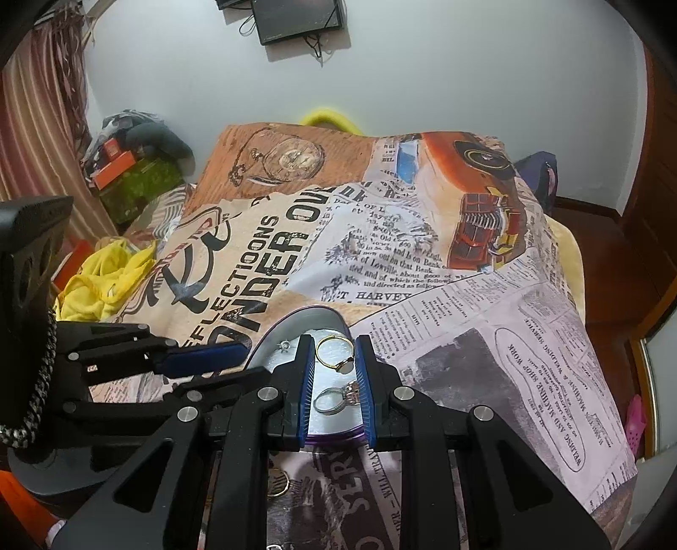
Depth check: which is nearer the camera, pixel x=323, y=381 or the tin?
pixel x=323, y=381

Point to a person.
not in this picture

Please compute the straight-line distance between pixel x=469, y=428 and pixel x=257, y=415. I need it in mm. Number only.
64

